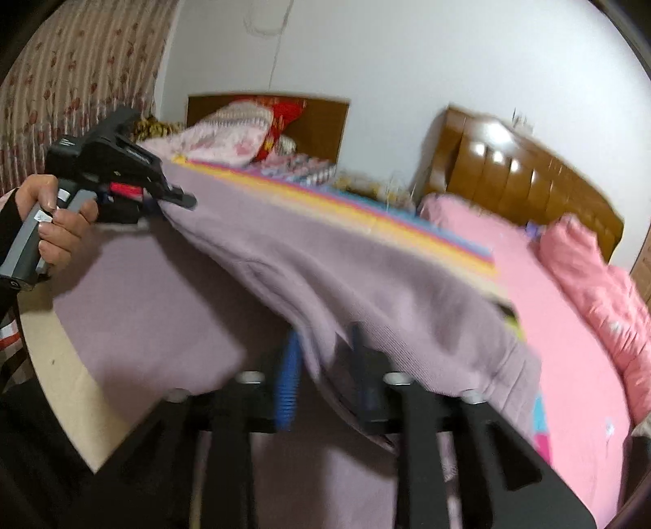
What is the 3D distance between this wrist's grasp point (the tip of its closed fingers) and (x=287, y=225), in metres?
0.171

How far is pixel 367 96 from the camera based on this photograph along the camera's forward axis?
52.71 inches

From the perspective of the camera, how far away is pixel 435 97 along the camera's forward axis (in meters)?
1.202

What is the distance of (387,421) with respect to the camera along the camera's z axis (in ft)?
0.205

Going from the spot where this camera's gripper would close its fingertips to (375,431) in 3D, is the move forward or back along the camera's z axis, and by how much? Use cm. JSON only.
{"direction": "back", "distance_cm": 6.6}

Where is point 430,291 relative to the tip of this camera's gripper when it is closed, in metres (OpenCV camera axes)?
(0.079, -0.019, 0.057)

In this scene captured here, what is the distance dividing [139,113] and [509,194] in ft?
10.092

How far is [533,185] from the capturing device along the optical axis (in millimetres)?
1102

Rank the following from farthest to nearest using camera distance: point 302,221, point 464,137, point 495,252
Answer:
point 464,137, point 495,252, point 302,221

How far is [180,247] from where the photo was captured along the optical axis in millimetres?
224

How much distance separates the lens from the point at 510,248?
0.839 metres

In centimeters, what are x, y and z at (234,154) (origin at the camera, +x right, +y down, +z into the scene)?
(-47.0, -58.0, 111.2)

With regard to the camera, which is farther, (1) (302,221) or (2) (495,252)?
(2) (495,252)

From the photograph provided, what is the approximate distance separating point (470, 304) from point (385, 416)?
5.57 inches

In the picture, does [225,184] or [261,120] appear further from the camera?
[261,120]

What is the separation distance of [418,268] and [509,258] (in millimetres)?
788

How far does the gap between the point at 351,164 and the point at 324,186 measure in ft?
1.404

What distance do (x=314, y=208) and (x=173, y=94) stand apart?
2.526m

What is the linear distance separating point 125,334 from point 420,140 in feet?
5.555

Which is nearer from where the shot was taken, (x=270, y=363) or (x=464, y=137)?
(x=270, y=363)

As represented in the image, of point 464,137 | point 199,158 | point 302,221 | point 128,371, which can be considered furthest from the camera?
point 464,137

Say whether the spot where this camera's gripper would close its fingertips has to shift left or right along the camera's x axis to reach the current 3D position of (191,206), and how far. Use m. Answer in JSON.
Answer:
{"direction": "left", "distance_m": 0.152}

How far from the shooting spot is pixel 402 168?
4.967 feet

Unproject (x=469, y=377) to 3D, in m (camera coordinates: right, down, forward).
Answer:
(0.095, 0.072, 0.138)

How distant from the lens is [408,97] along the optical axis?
1.262 meters

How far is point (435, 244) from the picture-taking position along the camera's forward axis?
414 mm

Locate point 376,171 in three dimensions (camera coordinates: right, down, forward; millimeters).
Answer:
(324, -659, 1581)
